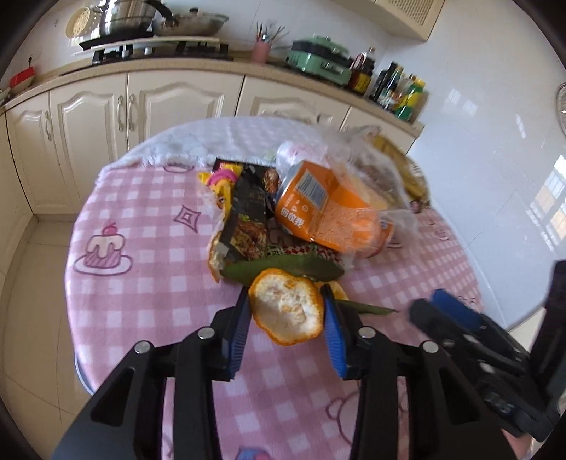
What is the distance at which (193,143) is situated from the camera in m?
0.258

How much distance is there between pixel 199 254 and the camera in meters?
0.157

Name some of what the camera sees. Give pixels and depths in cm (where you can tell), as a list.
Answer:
- orange packet (328,216): 17.6 cm
- pink checked cloth (141,283): 12.4 cm
- white tiled wall (495,141)
- green appliance (318,59): 64.0 cm
- orange peel (286,311): 10.6 cm
- dark snack wrapper (247,219): 14.6 cm

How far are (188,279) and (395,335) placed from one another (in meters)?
0.173

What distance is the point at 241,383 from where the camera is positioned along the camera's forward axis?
10.5 centimetres

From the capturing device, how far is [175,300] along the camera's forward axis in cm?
12.6

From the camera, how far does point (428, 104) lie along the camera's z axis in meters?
0.730

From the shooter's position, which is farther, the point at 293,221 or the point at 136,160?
the point at 136,160

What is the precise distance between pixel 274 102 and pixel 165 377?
0.783 metres

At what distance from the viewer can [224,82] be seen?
0.557m

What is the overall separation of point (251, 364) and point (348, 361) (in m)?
0.074

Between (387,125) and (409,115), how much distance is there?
0.170 meters

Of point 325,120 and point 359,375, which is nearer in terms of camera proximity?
point 359,375

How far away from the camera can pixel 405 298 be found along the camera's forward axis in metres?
0.190

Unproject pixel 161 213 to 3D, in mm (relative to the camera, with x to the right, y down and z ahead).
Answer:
(-108, -21, 169)

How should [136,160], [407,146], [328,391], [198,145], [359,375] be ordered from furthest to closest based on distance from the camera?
[407,146] → [198,145] → [136,160] → [328,391] → [359,375]

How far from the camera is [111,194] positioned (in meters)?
0.163

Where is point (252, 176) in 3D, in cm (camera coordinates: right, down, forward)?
(-2.9, -5.2, 18.3)
